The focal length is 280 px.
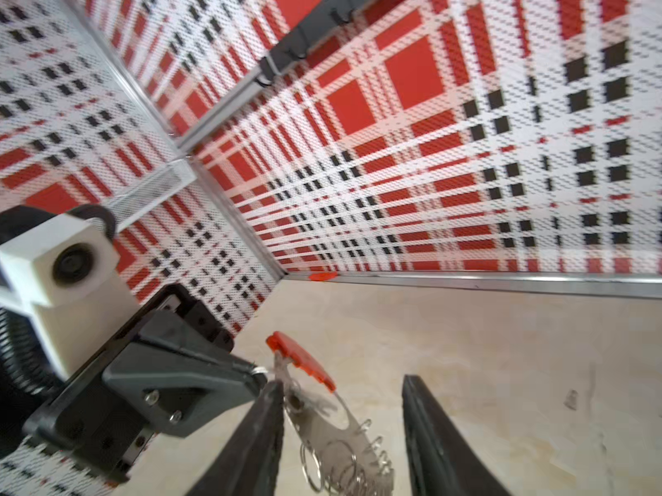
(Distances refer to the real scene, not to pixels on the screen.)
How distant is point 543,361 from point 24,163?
0.966 metres

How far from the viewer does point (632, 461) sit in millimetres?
251

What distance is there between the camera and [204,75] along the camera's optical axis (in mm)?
570

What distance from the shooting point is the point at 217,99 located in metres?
0.594

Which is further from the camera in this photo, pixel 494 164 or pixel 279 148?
pixel 279 148

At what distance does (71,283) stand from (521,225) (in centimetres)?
53.4

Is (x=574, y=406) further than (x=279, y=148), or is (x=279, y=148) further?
(x=279, y=148)

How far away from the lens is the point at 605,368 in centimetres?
30.9

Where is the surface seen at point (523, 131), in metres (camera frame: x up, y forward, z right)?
(0.143, 0.350, 0.251)

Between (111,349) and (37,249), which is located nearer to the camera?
(37,249)

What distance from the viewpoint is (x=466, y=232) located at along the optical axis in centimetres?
50.7

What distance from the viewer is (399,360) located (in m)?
0.464

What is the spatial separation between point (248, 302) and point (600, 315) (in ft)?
2.731

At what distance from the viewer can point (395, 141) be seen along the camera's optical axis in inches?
17.89

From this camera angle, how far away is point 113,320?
0.597 feet

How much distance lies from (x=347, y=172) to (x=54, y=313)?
47.7 centimetres

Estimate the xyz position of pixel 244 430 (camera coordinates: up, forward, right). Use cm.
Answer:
(-4.3, 7.2, -2.2)

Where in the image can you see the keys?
[295,402]
